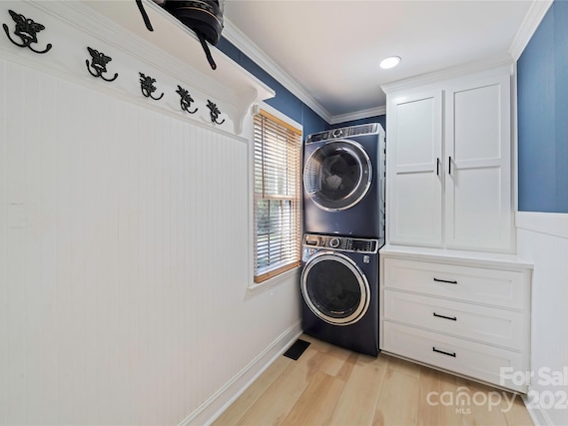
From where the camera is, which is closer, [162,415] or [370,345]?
[162,415]

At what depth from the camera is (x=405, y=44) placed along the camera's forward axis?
156 centimetres

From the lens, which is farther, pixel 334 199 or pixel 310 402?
pixel 334 199

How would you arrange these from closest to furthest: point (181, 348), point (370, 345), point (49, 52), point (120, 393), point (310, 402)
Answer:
point (49, 52)
point (120, 393)
point (181, 348)
point (310, 402)
point (370, 345)

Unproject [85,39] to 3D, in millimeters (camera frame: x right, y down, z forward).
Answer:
(-731, -638, 855)

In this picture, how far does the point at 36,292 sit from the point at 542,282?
92.1 inches

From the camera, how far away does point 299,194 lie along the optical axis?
86.7 inches

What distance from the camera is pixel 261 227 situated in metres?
1.79

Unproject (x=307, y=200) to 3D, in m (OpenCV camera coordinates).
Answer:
(0.22, -0.12, 2.19)

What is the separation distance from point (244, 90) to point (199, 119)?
0.35 meters

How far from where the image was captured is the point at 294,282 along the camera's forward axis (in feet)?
7.12

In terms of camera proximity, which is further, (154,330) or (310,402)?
(310,402)

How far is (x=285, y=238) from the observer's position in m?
2.05

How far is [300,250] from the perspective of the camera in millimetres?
2217

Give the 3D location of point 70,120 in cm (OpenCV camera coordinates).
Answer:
(-76, -33, 82)

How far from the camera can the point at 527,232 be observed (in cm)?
150

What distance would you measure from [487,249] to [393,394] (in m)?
1.24

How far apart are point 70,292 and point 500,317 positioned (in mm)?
2334

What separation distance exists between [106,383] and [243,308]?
79cm

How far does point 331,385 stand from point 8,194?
197cm

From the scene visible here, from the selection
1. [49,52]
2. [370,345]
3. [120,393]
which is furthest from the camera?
[370,345]

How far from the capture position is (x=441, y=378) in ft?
5.59

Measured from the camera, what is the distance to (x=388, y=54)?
1672 millimetres
